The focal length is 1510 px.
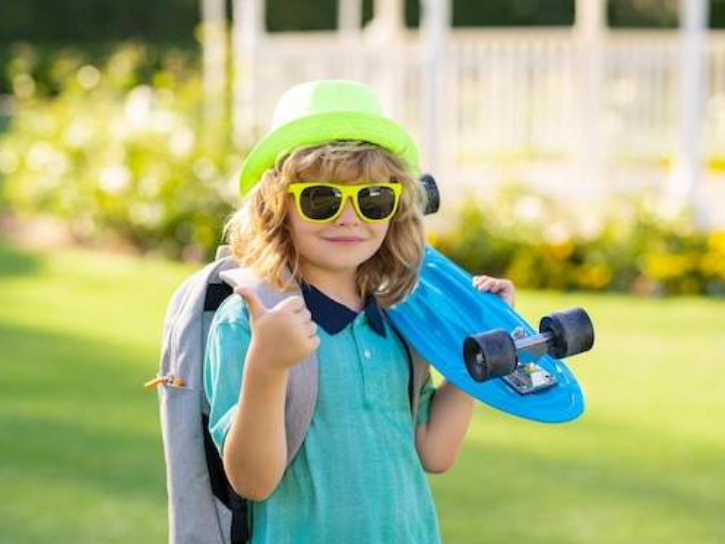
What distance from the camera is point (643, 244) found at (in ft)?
29.6

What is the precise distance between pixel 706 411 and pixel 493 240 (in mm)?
3136

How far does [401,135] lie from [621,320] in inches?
228

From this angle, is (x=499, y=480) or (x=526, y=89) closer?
(x=499, y=480)

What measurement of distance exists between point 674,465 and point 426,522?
315 cm

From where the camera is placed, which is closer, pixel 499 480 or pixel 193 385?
pixel 193 385

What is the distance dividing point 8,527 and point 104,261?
527cm

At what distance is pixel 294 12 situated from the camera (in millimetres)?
24299

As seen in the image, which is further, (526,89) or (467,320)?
(526,89)

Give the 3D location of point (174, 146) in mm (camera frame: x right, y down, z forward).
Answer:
(-1267, -843, 10179)

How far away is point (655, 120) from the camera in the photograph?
10477 mm

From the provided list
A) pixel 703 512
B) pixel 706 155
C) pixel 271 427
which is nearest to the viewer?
pixel 271 427

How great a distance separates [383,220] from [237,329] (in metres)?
0.29

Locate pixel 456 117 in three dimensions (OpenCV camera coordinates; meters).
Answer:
(0.65, -1.06, 10.42)

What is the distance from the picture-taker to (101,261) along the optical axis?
32.7 ft

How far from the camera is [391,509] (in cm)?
239

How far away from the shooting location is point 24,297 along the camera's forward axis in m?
8.84

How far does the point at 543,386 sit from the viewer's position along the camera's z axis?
96.9 inches

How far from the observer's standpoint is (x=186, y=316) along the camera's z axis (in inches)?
95.7

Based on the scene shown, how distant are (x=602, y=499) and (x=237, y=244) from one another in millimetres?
2909

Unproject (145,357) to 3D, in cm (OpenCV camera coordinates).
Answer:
(-104, 41, 723)

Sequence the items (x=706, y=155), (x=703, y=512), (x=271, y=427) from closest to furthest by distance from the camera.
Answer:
(x=271, y=427), (x=703, y=512), (x=706, y=155)

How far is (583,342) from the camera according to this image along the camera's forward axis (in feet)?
7.71
